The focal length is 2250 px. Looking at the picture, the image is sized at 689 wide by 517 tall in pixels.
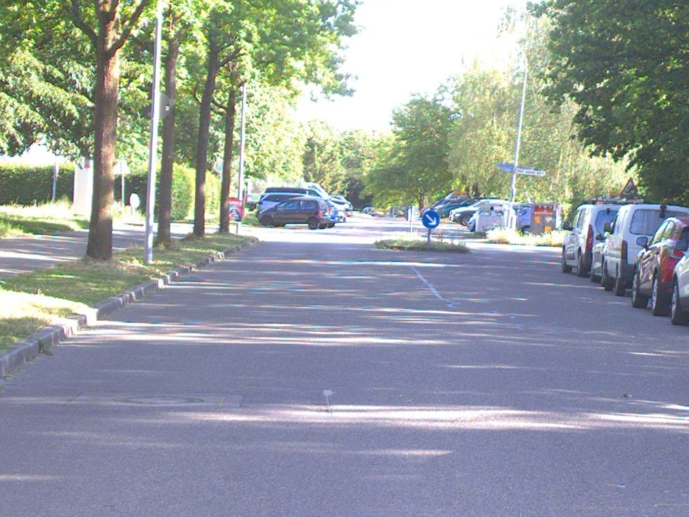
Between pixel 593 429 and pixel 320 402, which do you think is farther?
pixel 320 402

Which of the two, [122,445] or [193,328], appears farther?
[193,328]

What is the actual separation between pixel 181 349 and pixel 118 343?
44.1 inches

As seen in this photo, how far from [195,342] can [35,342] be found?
2.91 m

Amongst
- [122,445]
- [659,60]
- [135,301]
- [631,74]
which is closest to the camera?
[122,445]

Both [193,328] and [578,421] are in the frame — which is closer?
[578,421]

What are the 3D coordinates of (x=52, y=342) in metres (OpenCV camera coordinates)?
(-2.80, 0.80, 21.79)

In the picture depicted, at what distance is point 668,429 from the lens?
52.0 ft

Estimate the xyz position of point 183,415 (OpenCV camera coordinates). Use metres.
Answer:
(-1.14, 1.11, 16.11)

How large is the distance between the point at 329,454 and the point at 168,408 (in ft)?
9.83

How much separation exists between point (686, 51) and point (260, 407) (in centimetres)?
3368

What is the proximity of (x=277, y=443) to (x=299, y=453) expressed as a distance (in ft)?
1.71

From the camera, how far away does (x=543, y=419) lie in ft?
53.1

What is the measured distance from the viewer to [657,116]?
54426 millimetres

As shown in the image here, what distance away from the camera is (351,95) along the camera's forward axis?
7673 centimetres

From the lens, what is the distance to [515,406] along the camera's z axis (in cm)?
1706

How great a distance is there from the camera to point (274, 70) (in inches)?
2941

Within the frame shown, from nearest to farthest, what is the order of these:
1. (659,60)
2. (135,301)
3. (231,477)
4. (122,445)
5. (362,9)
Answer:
(231,477) → (122,445) → (135,301) → (659,60) → (362,9)

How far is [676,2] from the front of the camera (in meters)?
49.2

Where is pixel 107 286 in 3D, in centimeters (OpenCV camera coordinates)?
(-338, 40, 3238)

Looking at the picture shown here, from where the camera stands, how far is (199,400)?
1720 centimetres

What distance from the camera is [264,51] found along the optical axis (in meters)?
65.5

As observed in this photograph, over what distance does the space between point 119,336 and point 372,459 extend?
37.6 ft
